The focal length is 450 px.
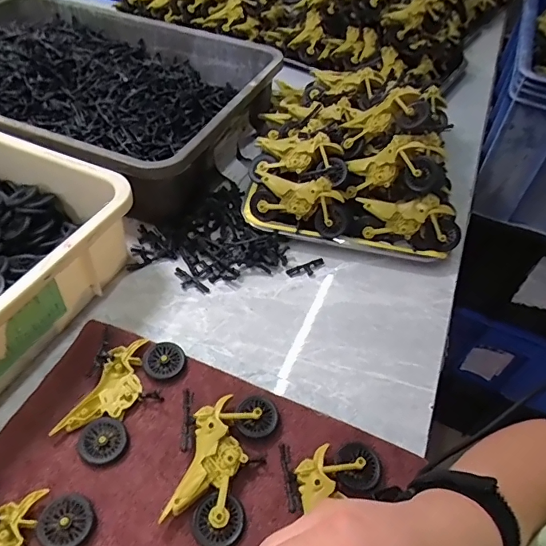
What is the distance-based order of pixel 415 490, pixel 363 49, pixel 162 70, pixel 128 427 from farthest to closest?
pixel 363 49, pixel 162 70, pixel 128 427, pixel 415 490

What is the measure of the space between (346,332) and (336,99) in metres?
0.32

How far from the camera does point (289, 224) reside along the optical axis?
1.794ft

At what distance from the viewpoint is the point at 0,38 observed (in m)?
0.69

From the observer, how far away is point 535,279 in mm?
814

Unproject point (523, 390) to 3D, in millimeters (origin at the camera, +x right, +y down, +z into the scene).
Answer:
(562, 264, 1013)

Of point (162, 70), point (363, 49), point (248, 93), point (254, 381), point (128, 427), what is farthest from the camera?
point (363, 49)

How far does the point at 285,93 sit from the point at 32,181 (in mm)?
459

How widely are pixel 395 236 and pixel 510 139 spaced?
0.27 metres

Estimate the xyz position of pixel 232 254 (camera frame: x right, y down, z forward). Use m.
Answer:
(-0.047, -0.022, 0.523)

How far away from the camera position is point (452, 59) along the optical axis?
0.87 metres

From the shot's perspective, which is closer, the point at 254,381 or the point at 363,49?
the point at 254,381

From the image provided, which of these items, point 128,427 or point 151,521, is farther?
point 128,427

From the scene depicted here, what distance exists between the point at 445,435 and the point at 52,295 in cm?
112.5

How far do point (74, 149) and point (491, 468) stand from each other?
49.5 cm

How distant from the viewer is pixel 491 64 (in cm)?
94.8

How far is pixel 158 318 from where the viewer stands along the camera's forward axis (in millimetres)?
469

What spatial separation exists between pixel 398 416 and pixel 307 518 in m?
0.23

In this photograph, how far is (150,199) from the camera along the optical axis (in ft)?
1.81

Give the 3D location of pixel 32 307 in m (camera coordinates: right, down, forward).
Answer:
(-0.211, 0.030, 0.396)

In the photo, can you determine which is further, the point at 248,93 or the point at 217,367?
the point at 248,93

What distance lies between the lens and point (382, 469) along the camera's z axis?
1.205 feet

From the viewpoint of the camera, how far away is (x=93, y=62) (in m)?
0.68
